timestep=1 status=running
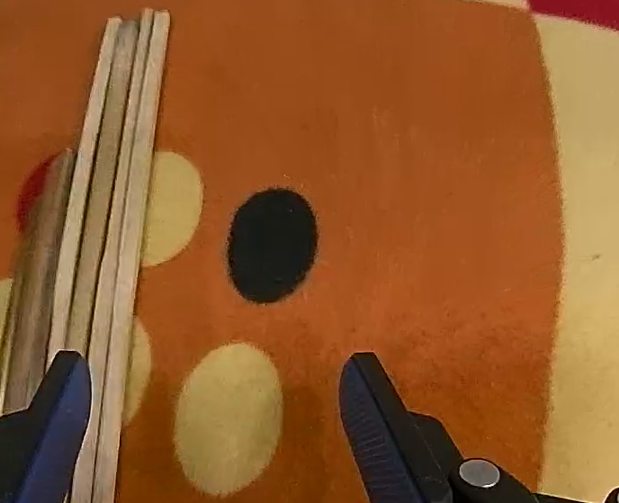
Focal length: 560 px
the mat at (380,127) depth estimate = 180 mm
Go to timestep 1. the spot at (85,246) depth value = 161 mm
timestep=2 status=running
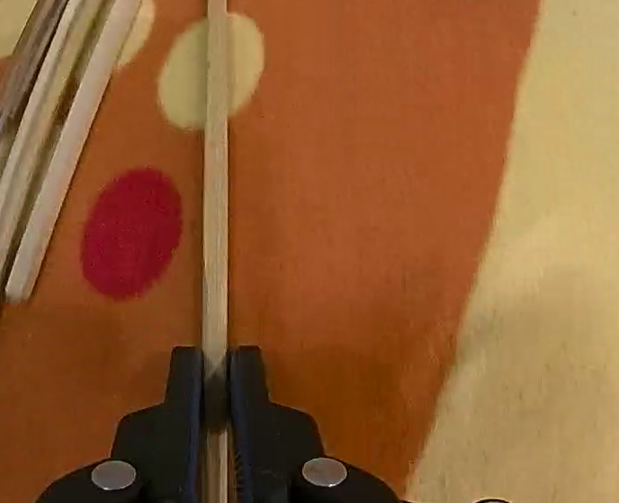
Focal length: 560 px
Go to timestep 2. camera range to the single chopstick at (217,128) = 144 mm
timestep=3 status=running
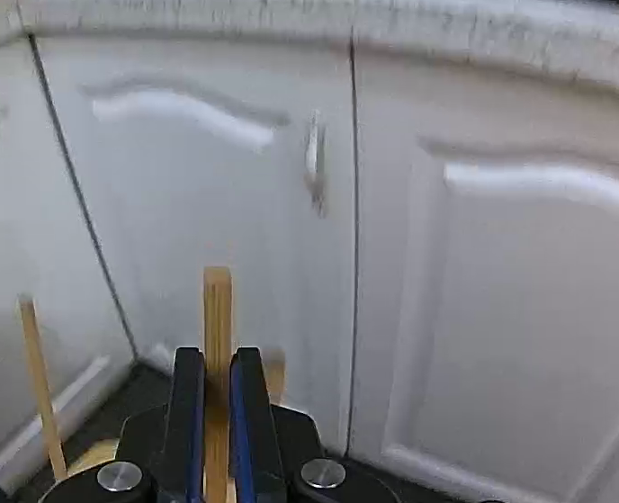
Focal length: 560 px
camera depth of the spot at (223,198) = 643 mm
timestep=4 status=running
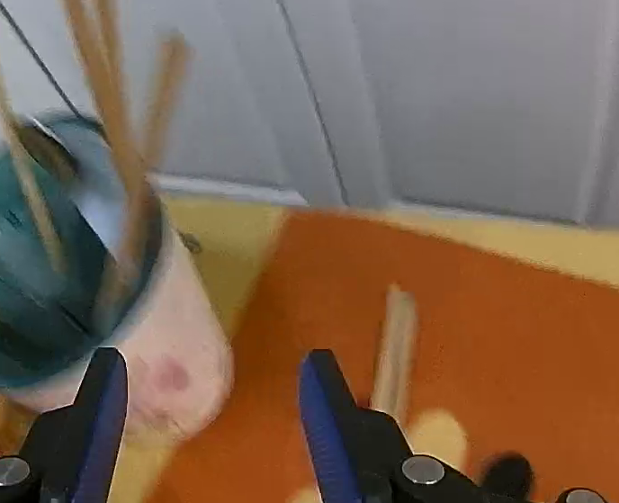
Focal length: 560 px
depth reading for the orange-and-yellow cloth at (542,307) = 279 mm
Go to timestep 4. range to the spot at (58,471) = 74 mm
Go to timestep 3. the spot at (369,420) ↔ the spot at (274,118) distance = 467 mm
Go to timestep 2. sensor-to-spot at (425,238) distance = 136 mm
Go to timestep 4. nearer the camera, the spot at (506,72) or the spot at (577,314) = the spot at (577,314)
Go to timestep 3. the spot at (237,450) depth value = 94 mm
